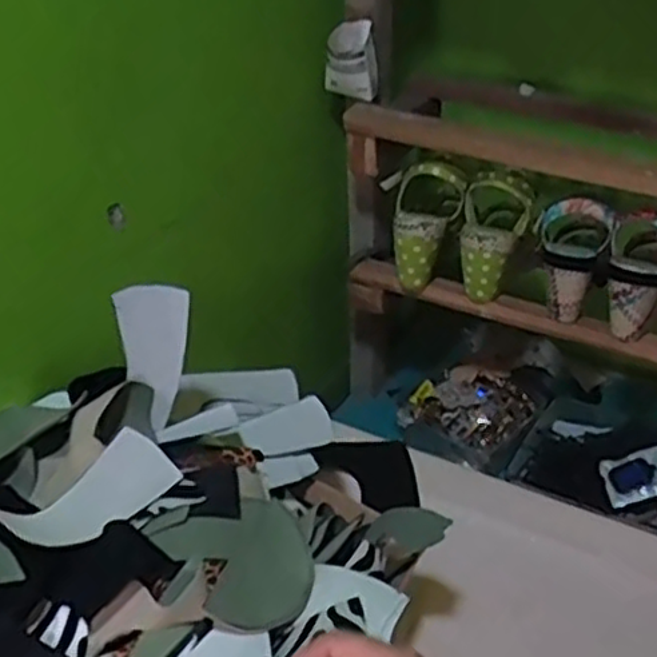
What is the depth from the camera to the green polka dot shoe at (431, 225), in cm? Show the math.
Edges: (440, 160), (405, 292)
Real span parallel to the image plane: about 15.8 cm
Apparent span = sqrt((440 - 405)^2 + (292 - 160)^2) = 137 px
Focal length: about 830 px
Depth = focal length * real span / apparent span = 830 * 15.8 / 137 = 95.7 cm
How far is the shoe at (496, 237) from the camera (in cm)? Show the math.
Edges: (503, 172), (483, 303)
Real span parallel to the image plane: about 15.1 cm
Apparent span = sqrt((503 - 483)^2 + (303 - 172)^2) = 133 px
Depth = focal length * real span / apparent span = 830 * 15.1 / 133 = 94.2 cm
